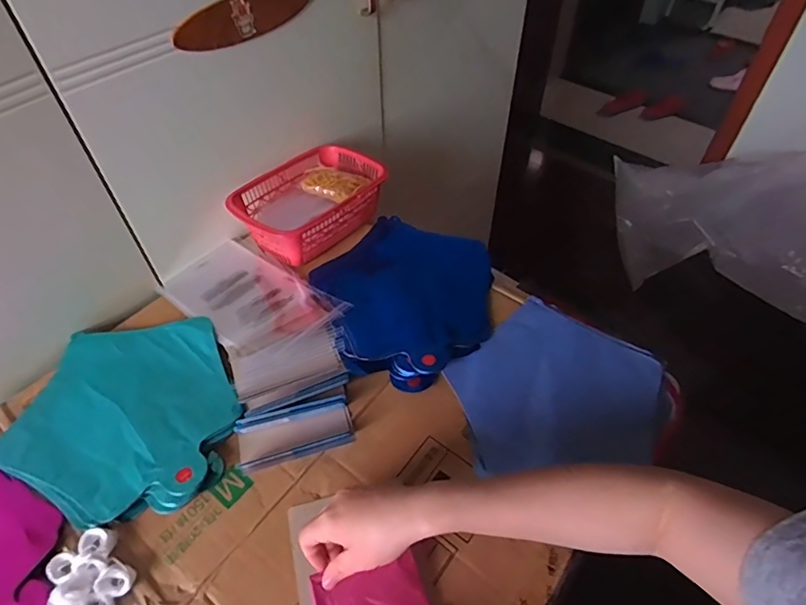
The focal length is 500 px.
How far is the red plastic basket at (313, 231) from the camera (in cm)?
72.7
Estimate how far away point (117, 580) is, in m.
0.425
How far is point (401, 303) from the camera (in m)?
0.640
